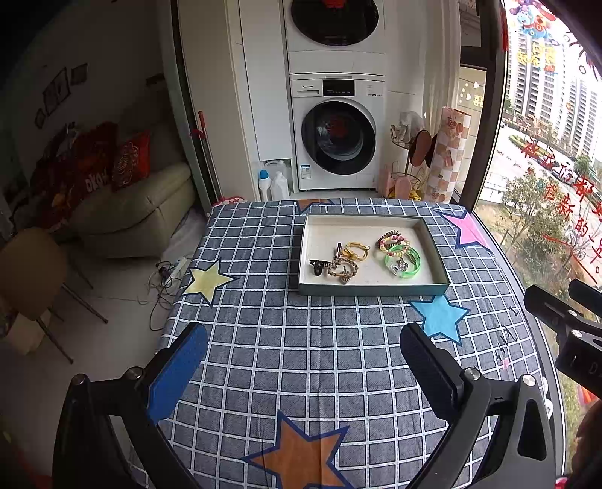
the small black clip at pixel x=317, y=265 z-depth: 18 inches
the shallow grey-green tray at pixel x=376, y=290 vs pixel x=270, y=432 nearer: pixel x=270, y=432
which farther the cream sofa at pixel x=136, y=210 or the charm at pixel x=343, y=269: the cream sofa
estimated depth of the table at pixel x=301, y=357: 14 inches
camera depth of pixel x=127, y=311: 42 inches
